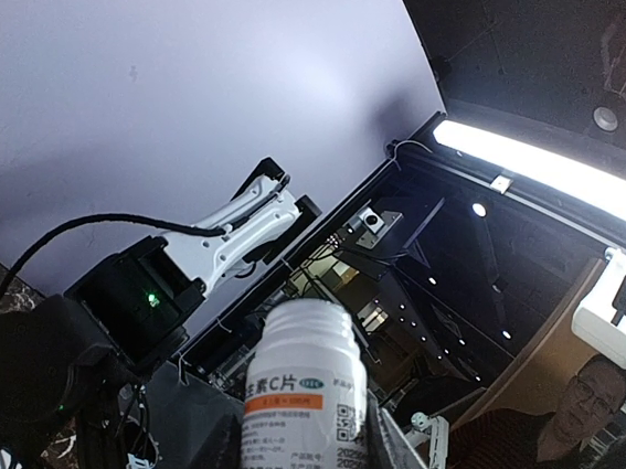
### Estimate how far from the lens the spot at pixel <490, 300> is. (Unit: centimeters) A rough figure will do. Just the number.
470

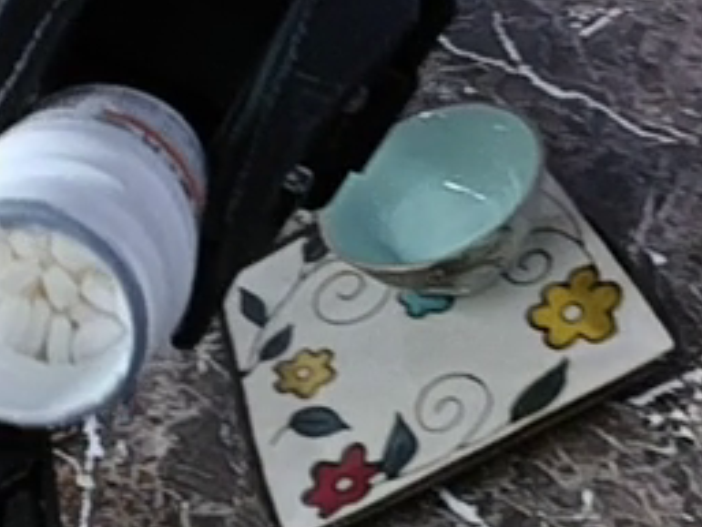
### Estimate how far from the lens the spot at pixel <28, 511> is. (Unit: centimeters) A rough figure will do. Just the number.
52

